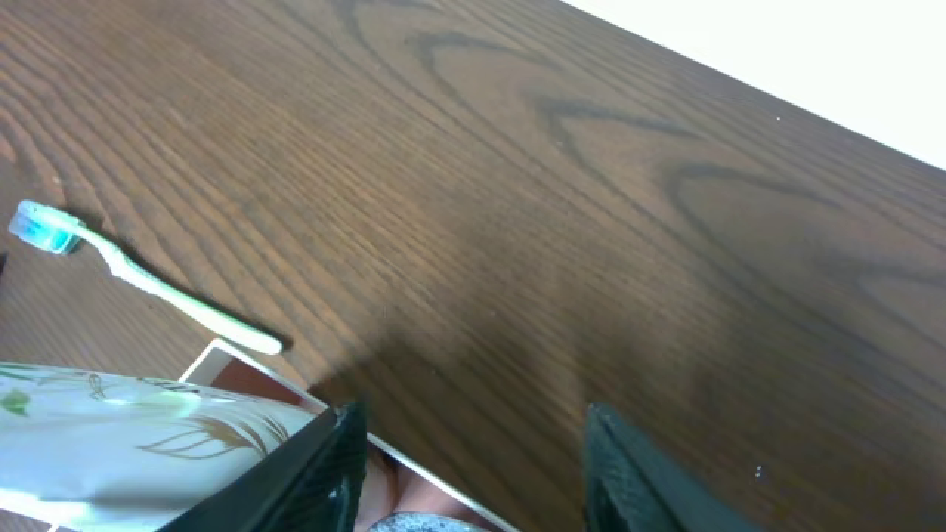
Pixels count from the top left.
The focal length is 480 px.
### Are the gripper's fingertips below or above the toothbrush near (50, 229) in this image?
Below

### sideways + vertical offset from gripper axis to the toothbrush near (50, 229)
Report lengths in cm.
25.0cm to the left, 2.8cm down

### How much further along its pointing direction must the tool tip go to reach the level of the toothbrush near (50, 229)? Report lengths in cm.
Roughly 19.1cm

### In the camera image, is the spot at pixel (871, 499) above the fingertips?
No

